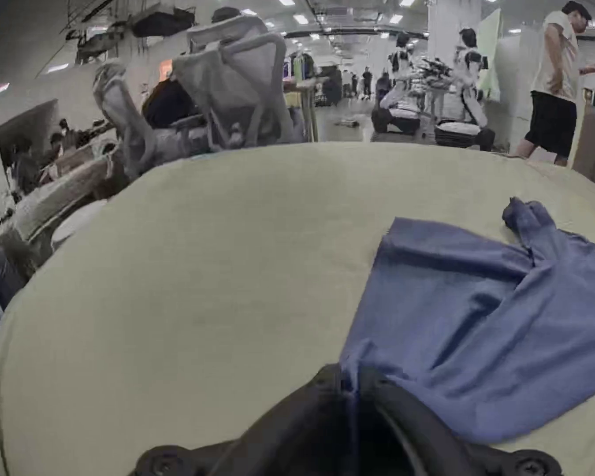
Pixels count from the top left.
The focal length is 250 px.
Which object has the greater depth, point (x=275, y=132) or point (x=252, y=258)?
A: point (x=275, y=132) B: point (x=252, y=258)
A
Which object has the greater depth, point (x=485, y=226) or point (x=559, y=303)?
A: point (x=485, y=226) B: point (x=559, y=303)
A
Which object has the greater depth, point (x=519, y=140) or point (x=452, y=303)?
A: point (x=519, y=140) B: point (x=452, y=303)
A
